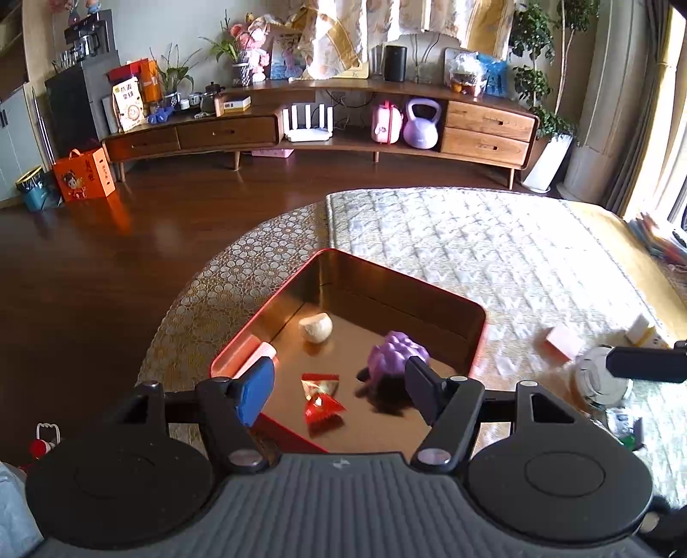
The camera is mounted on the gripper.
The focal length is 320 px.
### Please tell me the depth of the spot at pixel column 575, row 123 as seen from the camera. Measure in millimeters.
That's 1356 mm.

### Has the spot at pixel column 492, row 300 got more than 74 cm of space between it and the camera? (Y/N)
N.

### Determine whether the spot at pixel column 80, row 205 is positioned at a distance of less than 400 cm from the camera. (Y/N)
Y.

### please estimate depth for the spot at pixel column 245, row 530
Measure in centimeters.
I'd say 4.0 cm.

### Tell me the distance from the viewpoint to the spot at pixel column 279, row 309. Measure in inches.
Somewhere near 12.1 in.

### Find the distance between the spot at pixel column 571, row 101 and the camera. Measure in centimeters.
Maybe 128.0 cm.

